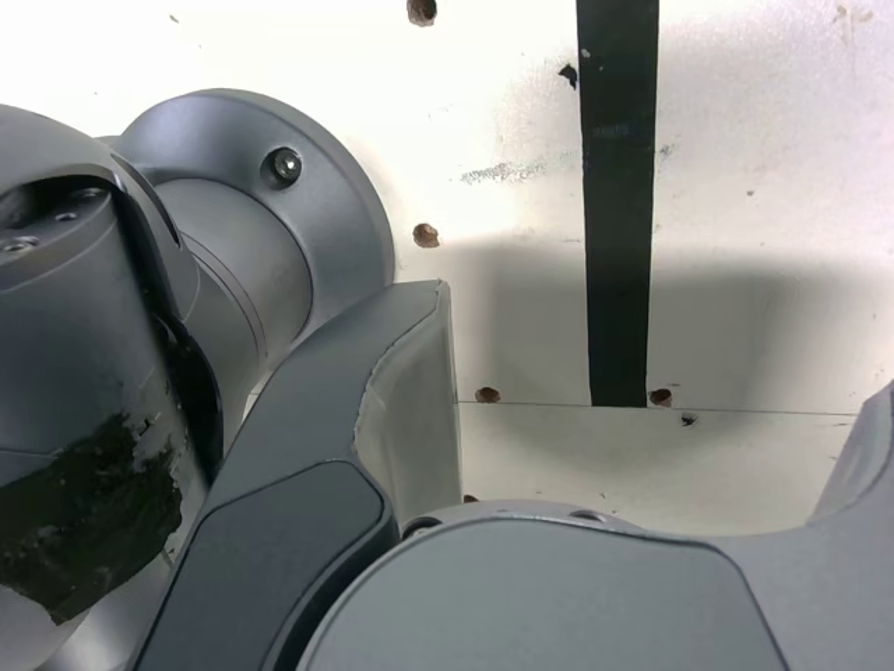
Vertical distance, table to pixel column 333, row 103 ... 0.0in
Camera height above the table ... 6.6in
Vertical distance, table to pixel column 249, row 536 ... 5.2in
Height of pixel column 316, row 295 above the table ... 0.9in
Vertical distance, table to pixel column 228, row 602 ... 5.5in
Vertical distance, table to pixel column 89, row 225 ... 3.7in
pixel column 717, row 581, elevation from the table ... 5.2in
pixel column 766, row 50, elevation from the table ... 0.0in
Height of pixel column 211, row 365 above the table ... 3.1in
